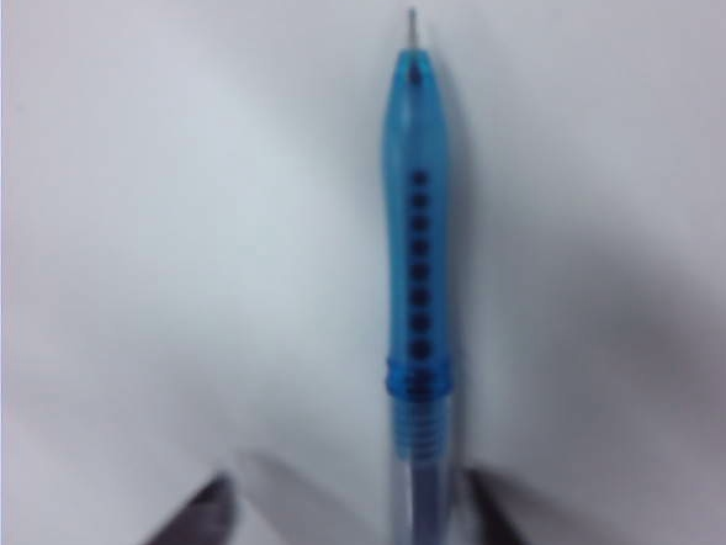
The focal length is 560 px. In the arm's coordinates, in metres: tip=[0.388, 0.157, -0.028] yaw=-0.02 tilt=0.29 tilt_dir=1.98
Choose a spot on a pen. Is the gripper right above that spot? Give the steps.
Pen: pixel (414, 128)
Going straight down, the gripper lands at: (364, 438)
Error right in the picture ≈ 0.010 m
Error up in the picture ≈ 0.058 m
Picture right, in the arm's axes = (cos(yaw), sin(yaw)) = (cos(-0.02), sin(-0.02)) = (1.000, -0.020)
Picture up, in the arm's axes = (-sin(yaw), cos(yaw)) = (0.020, 1.000)
Move = error right × picture right + error up × picture up = 0.010 × (1.000, -0.020) + 0.058 × (0.020, 1.000) = (0.011, 0.058) m
Target = tip + move = (0.388, 0.157) + (0.011, 0.058) = (0.399, 0.215) m
Length of the move = √(0.011² + 0.058²) = 0.059 m
Lined up (within 0.02 m)? 0.059 ≥ 0.02, so no
